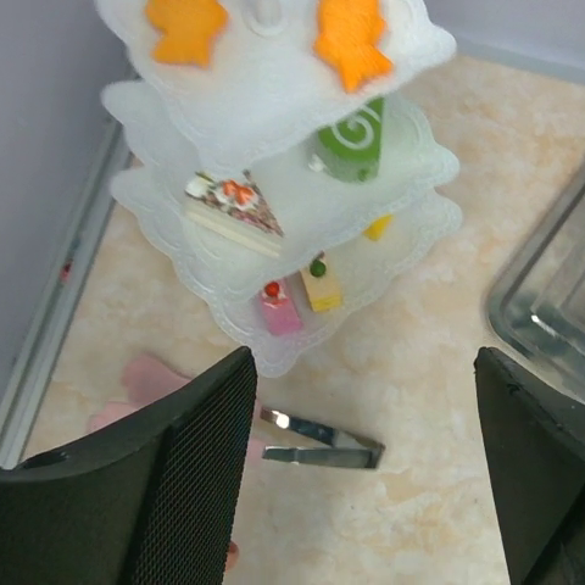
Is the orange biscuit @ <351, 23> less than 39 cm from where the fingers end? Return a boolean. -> True
